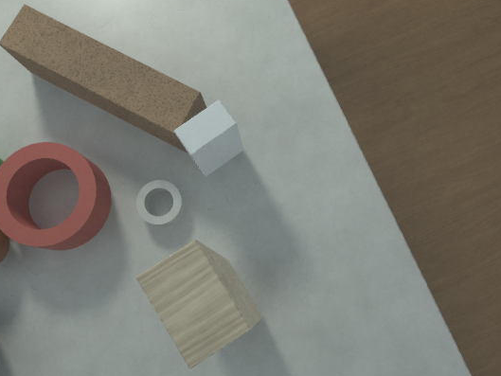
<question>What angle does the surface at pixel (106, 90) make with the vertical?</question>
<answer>90 degrees</answer>
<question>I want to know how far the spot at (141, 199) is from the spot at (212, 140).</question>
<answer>0.12 m</answer>
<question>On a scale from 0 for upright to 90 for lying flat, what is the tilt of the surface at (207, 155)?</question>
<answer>0 degrees</answer>
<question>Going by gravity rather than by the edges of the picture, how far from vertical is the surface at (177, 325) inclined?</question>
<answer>90 degrees</answer>
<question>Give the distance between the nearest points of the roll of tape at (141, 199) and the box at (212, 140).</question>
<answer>0.03 m</answer>
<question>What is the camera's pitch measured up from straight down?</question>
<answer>12 degrees</answer>
